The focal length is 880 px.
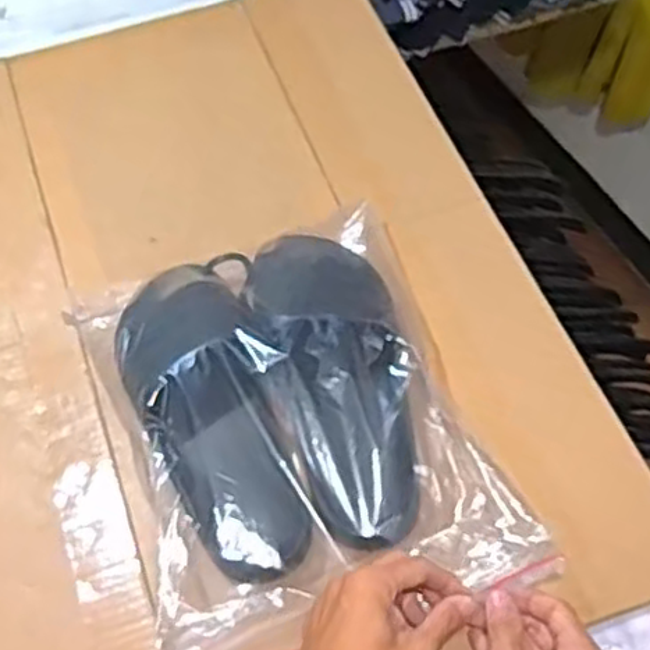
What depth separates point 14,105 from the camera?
91.0cm

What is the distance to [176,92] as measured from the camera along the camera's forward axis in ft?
3.066

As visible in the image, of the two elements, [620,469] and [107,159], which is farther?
[107,159]

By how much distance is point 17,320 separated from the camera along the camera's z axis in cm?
75.7

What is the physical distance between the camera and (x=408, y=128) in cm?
87.4

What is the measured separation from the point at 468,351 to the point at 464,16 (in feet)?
1.894

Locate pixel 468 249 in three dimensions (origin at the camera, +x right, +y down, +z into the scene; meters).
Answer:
(0.123, -0.060, 0.778)

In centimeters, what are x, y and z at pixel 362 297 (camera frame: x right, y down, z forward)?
(2.8, -1.8, 68.0)

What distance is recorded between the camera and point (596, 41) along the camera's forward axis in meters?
1.779

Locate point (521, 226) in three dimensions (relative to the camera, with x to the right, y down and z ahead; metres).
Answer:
(0.267, -0.128, 1.242)

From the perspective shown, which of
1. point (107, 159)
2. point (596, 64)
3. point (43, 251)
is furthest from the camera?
point (596, 64)

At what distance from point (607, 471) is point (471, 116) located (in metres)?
0.783

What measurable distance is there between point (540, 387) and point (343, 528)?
0.668 feet

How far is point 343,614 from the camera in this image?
1.750 ft

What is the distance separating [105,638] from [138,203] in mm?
407

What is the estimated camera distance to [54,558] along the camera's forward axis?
0.627 meters

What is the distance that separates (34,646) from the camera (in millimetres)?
596

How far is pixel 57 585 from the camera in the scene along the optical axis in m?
0.617

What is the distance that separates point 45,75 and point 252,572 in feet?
1.966

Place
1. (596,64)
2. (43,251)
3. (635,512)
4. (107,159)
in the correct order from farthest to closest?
(596,64), (107,159), (43,251), (635,512)

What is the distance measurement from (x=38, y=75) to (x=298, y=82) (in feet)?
0.878
